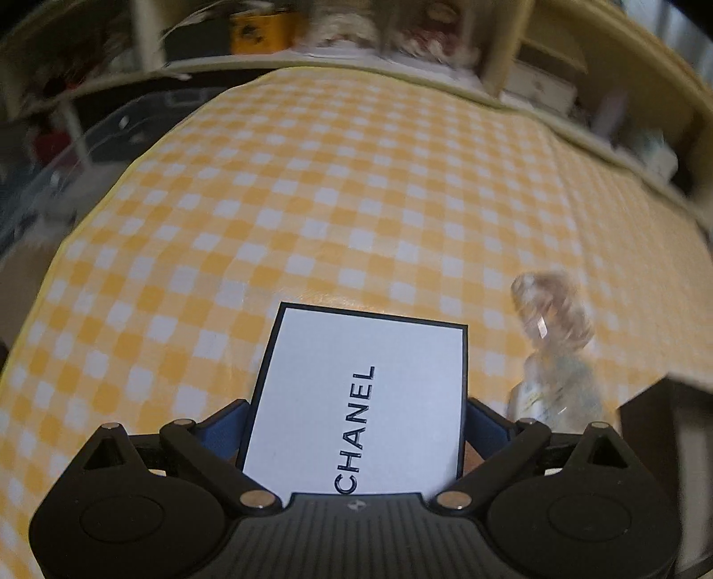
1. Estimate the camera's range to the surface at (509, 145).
approx. 38.7 centimetres
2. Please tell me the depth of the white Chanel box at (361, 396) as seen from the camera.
approx. 13.6 centimetres
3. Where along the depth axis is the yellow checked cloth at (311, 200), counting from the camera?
approx. 27.6 centimetres
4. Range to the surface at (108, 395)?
approx. 17.2 centimetres
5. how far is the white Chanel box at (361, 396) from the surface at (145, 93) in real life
approx. 80.7 centimetres
